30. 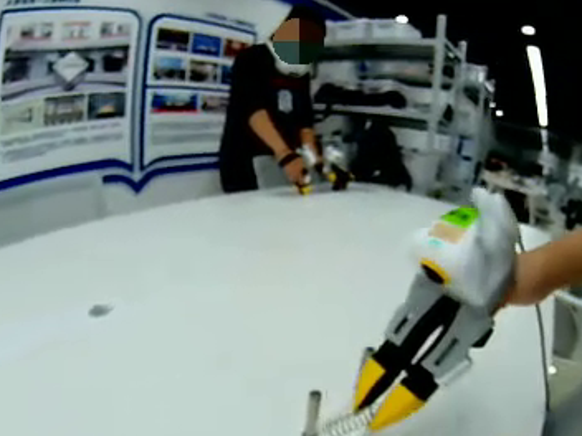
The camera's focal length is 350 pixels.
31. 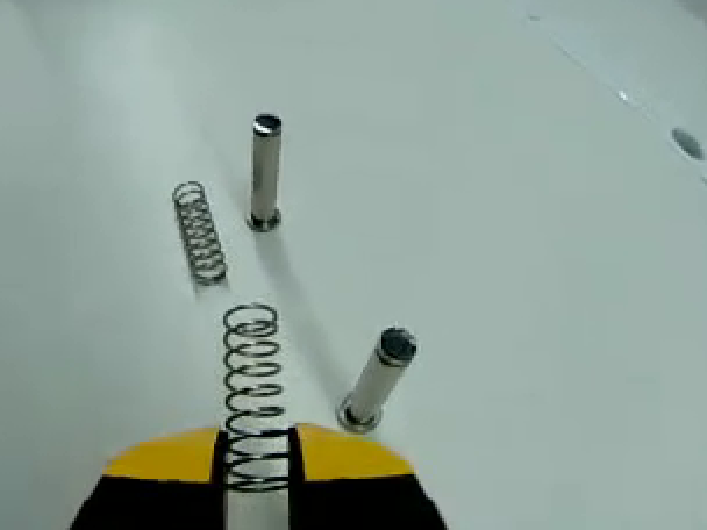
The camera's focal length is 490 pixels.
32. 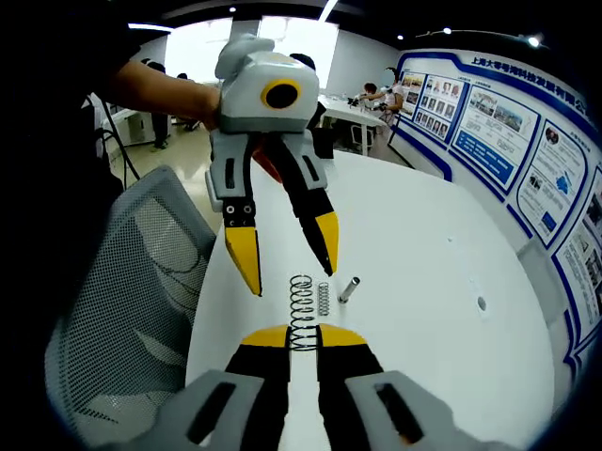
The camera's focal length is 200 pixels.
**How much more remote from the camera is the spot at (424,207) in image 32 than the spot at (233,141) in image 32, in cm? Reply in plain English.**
by 43.1 centimeters

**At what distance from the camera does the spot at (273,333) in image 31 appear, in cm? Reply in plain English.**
Estimated at 19.4 centimeters.

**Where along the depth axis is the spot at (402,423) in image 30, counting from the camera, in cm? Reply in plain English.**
29.9 centimeters, roughly.

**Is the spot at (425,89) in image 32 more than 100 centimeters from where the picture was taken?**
Yes.

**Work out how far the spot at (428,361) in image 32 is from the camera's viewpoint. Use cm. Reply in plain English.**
Roughly 22.4 centimeters from the viewpoint.

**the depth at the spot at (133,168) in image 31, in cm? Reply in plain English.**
24.0 centimeters, roughly.

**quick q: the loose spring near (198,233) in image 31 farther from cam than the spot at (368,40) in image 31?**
No.

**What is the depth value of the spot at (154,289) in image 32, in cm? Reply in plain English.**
That's 21.9 centimeters.

